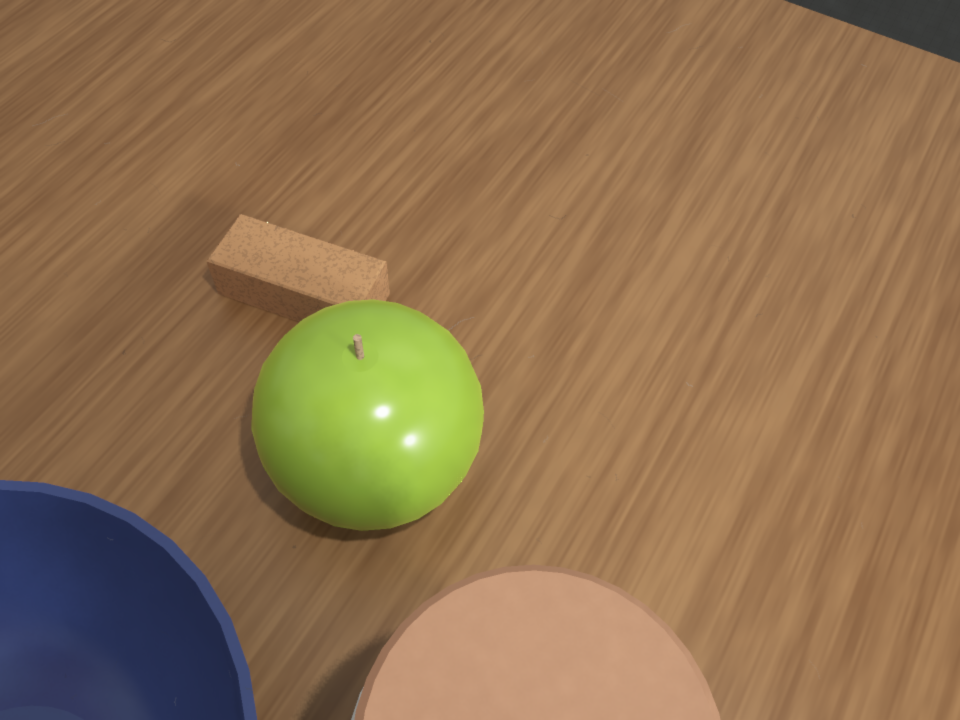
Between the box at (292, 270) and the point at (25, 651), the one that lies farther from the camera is the box at (292, 270).
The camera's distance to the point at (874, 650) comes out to 0.298 meters.
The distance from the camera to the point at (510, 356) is 0.357 meters.
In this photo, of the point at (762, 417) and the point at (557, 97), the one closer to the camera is the point at (762, 417).
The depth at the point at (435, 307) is 0.370 meters.
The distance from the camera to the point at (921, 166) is 0.422 meters.
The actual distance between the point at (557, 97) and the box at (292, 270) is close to 0.173 meters.
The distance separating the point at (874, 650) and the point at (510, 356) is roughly 0.166 meters.
